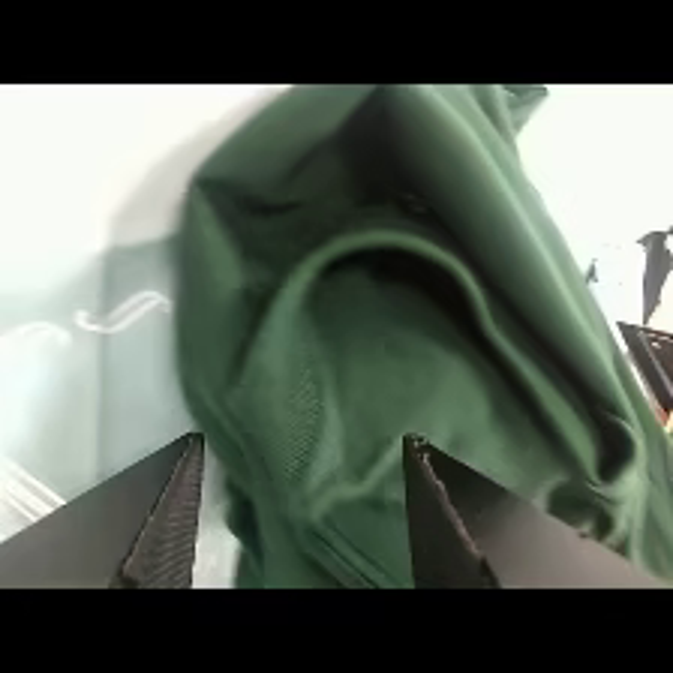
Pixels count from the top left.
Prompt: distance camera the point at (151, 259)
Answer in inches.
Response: 7.7 inches.

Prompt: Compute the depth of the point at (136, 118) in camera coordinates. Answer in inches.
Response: 6.9 inches.

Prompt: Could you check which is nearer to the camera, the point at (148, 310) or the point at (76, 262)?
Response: The point at (76, 262).

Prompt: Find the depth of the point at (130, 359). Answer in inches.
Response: 8.0 inches.

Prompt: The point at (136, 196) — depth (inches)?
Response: 7.2 inches.

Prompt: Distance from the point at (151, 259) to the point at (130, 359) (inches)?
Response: 1.1 inches.

